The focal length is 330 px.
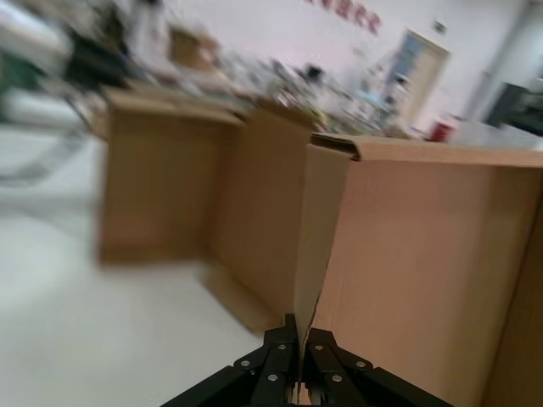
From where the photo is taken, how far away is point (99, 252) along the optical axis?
1.687ft

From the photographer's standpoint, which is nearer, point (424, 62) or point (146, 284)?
point (146, 284)

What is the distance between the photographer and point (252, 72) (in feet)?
12.234

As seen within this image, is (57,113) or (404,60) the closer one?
(57,113)

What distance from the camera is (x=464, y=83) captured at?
6.128 meters

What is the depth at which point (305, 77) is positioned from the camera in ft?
14.863

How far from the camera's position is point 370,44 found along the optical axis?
527.0 cm

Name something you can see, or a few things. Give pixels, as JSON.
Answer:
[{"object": "box", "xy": [424, 281]}]

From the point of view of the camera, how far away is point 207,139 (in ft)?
1.687

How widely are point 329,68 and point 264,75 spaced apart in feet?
5.575

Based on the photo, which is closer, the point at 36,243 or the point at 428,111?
the point at 36,243

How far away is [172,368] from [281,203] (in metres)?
0.247

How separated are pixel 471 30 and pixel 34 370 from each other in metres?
7.246

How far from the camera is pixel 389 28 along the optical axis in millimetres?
5256

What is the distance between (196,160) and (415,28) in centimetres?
616.0

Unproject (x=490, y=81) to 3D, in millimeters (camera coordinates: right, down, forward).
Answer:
(4009, -2283, 6059)

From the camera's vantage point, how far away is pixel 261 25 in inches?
169.14

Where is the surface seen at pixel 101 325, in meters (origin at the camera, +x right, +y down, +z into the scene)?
(-0.222, 0.155, 0.426)
